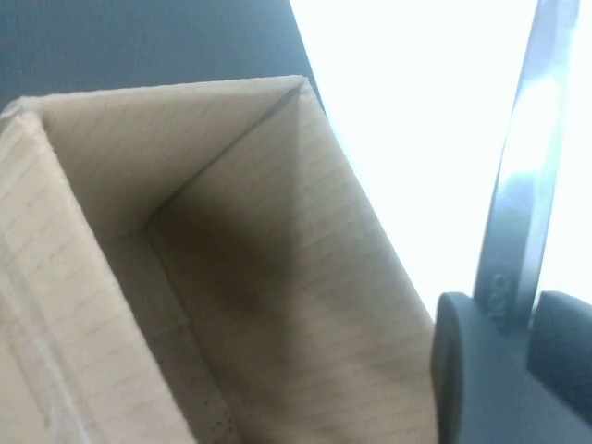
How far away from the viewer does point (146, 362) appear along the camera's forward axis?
0.115 metres

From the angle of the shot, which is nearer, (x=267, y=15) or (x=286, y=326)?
(x=286, y=326)

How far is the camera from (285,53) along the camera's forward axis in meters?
0.422

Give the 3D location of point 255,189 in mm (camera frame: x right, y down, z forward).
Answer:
(-13, -15, 217)

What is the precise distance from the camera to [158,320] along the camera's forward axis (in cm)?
26.0

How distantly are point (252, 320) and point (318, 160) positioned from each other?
0.268 ft

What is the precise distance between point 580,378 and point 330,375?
124mm

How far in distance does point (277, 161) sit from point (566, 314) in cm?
12.2

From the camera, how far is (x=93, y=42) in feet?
0.985

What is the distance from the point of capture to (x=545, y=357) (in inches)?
4.48

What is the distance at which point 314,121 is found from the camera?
0.631 ft

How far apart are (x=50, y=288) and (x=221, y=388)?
154 mm

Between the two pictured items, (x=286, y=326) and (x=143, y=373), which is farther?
(x=286, y=326)

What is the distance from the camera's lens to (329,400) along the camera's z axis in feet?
0.720

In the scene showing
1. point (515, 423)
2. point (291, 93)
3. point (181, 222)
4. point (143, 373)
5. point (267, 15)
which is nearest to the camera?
point (515, 423)

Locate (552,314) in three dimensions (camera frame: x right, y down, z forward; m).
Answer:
(0.052, 0.017, 0.110)

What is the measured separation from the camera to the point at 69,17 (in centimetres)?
29.5
